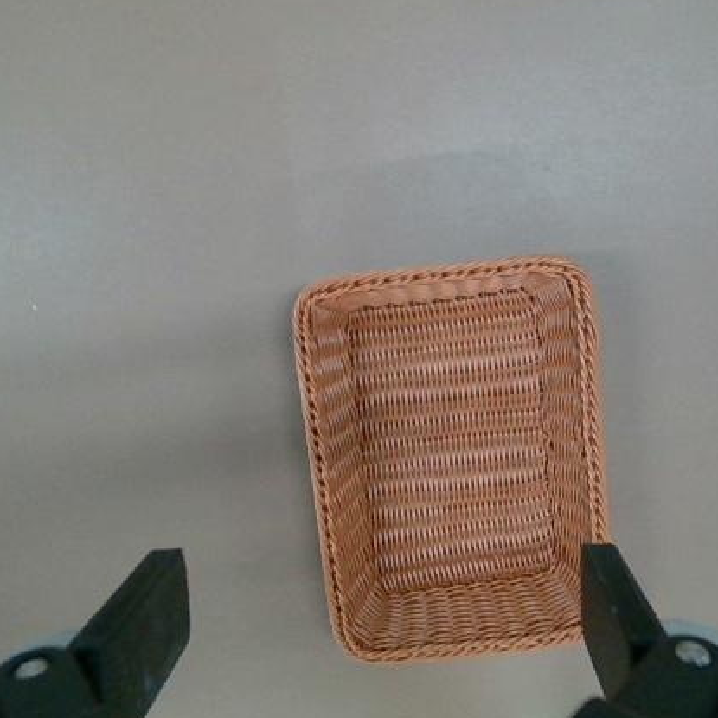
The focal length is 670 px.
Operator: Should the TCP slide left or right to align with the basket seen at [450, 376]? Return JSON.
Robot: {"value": "right"}
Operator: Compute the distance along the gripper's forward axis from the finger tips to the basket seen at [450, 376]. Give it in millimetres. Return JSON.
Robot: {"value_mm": 436}
